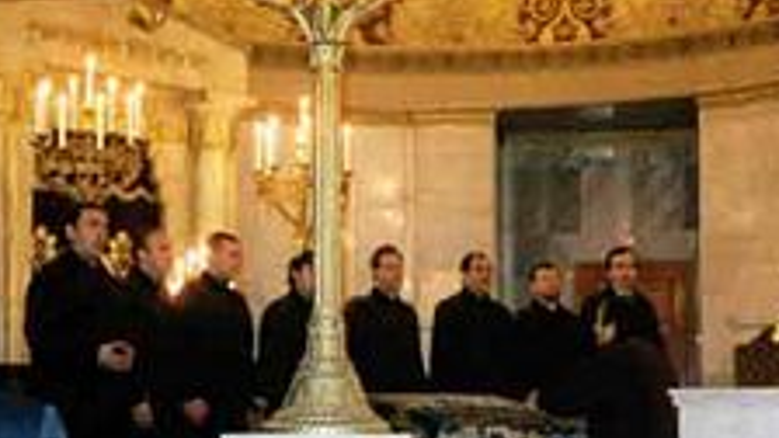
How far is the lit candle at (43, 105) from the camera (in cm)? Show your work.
Edges: (43, 77), (40, 134)
Actual size ~ 33.2 cm
Size in pixels = sqrt((43 - 40)**2 + (134 - 77)**2) = 57 px
Focal length ~ 1710 px
Depth = focal length * actual size / size in pixels = 1710 * 33.2 / 57 = 996.0 cm
